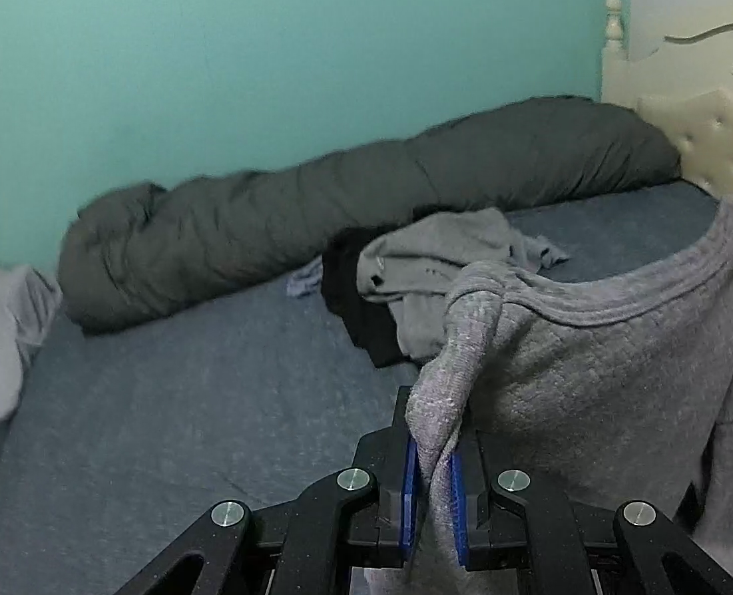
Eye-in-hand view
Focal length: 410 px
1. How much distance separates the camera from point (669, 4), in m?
Roughly 0.759 metres from the viewpoint.
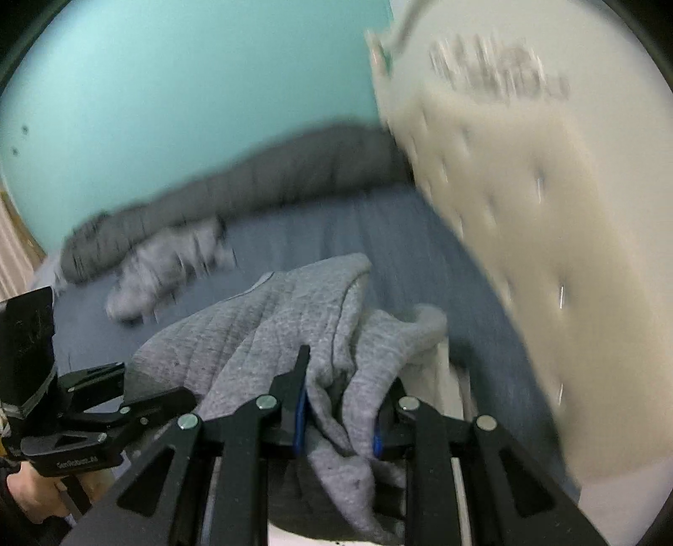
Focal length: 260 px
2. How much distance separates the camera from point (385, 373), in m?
Roughly 0.095 metres from the viewpoint.
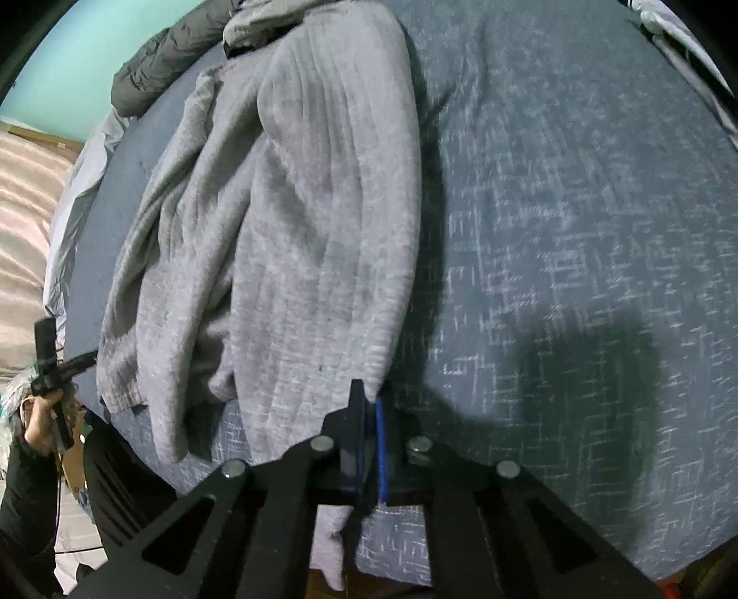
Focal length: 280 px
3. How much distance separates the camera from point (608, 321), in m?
Roughly 0.104 metres from the viewpoint.
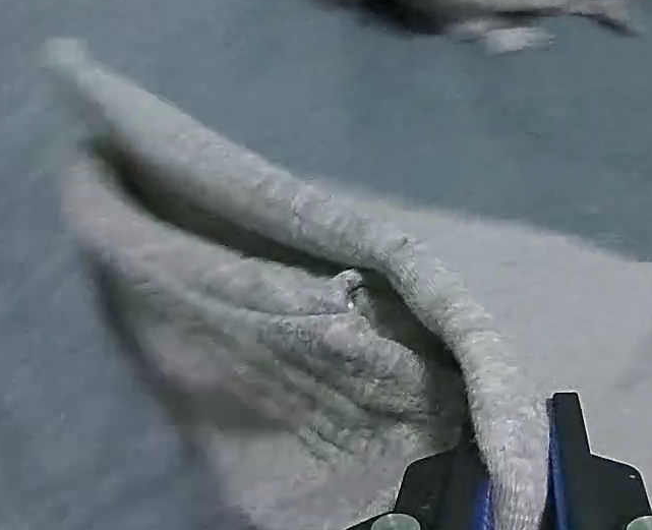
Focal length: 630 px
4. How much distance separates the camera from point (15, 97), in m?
Roughly 0.356 metres from the viewpoint.
